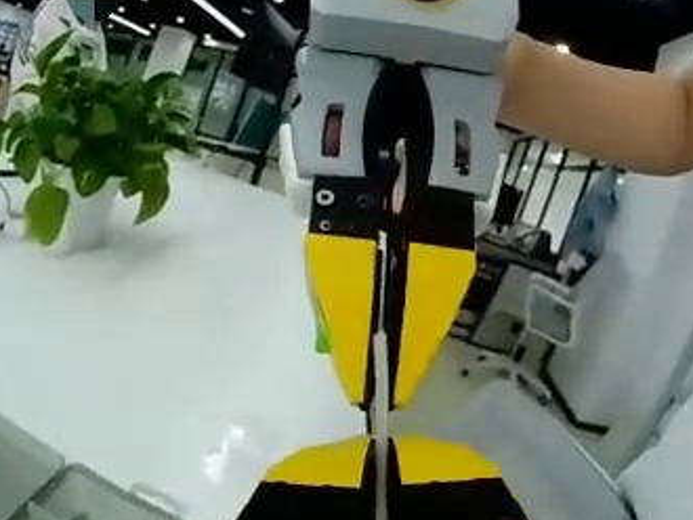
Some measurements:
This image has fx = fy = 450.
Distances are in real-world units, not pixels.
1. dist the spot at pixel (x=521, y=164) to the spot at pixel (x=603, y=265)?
About 2113 mm apart.
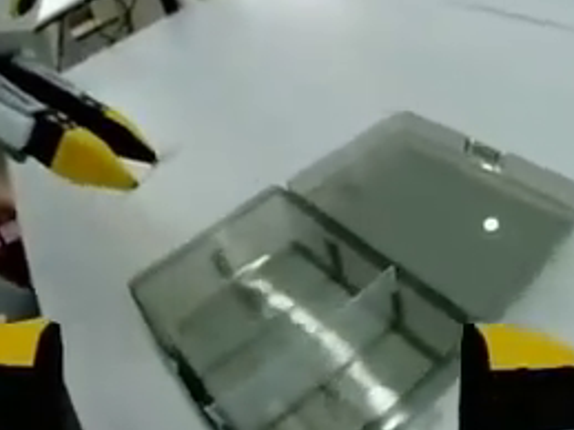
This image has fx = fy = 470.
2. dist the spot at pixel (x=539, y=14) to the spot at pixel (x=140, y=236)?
About 485 mm apart.
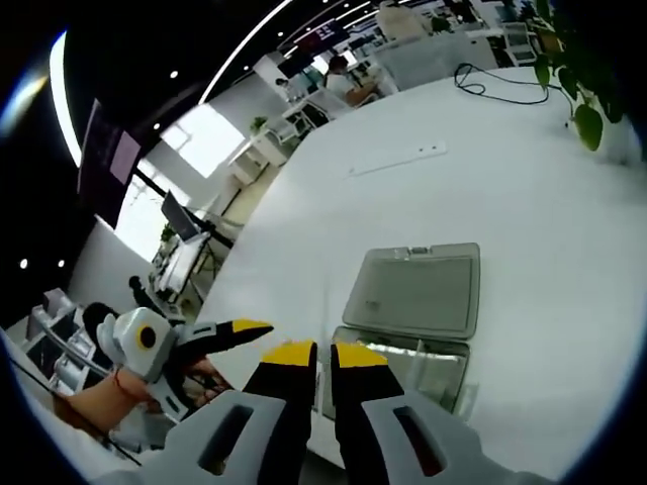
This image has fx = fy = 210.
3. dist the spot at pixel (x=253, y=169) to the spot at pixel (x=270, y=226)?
About 4329 mm apart.
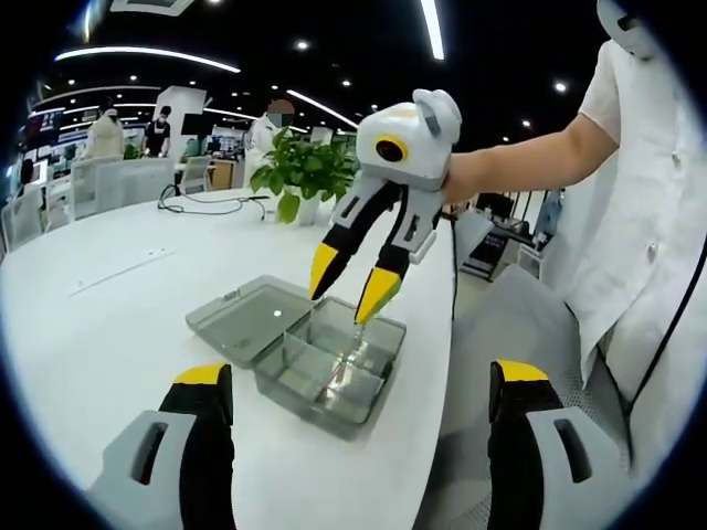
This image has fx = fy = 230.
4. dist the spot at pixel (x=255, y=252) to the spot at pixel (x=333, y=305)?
About 279 mm apart.
